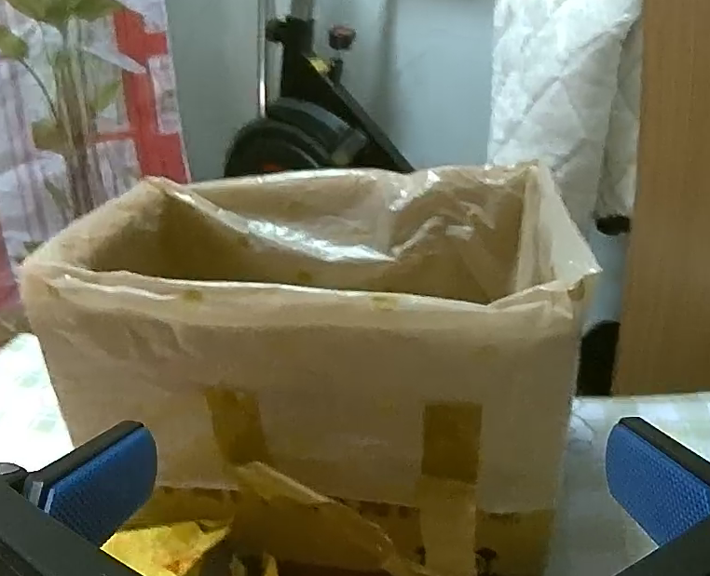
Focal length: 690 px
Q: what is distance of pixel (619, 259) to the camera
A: 0.997 metres
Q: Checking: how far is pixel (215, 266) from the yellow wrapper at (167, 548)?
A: 0.237 metres
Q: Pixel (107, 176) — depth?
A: 1.214 metres
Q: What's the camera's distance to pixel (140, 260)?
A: 0.490 metres
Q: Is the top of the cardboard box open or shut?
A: The top of the box is open.
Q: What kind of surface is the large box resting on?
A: A pale, checked cloth
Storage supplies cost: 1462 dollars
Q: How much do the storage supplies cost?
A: The storage supplies cost 1462 dollars.
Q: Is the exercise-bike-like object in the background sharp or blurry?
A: Blurry
